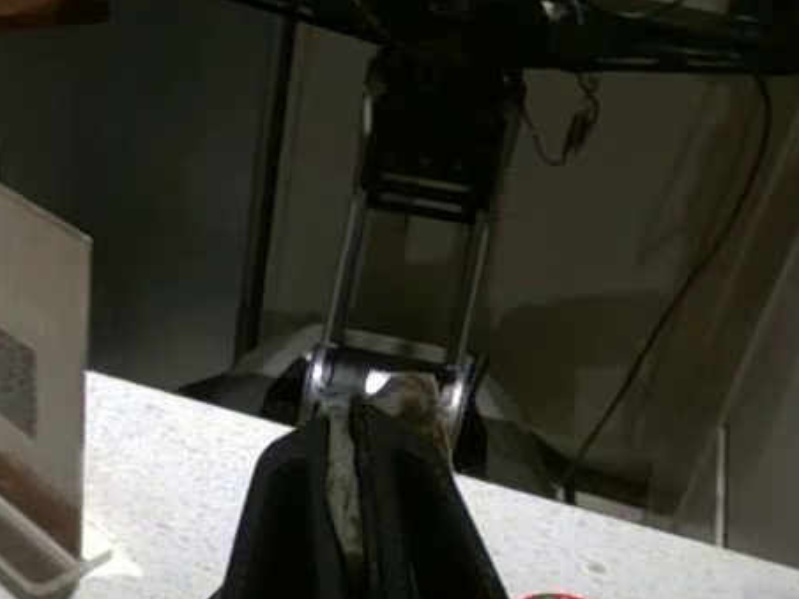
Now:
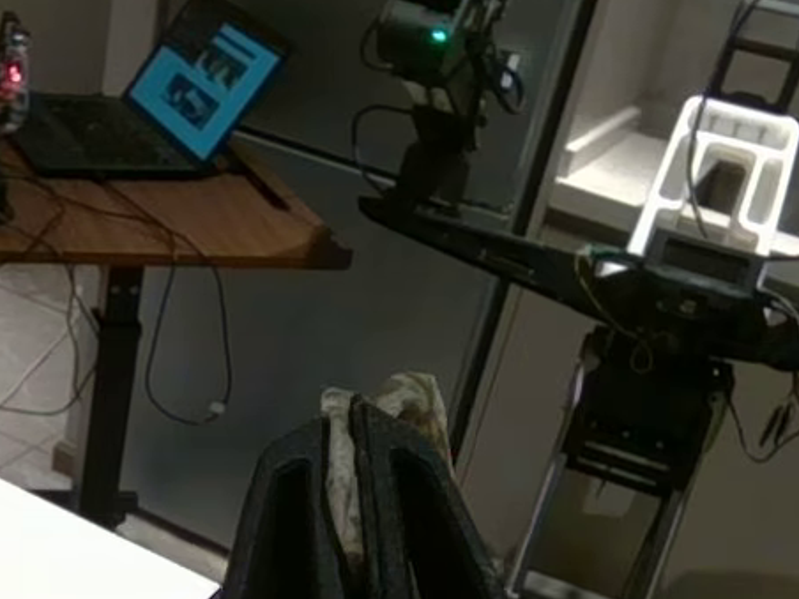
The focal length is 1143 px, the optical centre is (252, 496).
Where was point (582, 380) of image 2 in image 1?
[371, 108]
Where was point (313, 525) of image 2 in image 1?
on the gripper
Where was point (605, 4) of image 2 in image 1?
out of view
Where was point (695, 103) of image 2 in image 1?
out of view
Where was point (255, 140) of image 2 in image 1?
out of view
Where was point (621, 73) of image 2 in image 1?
out of view
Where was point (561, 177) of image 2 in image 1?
out of view
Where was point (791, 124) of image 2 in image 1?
out of view
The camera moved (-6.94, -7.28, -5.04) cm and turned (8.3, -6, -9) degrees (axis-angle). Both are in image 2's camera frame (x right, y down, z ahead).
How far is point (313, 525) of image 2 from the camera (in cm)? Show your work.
In image 1: it moves with the camera, so can't triangulate
Depth by eye ≈ 11.2 cm
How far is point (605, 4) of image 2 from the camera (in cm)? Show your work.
In image 1: out of view, so can't triangulate
Depth by eye ≈ 146.7 cm
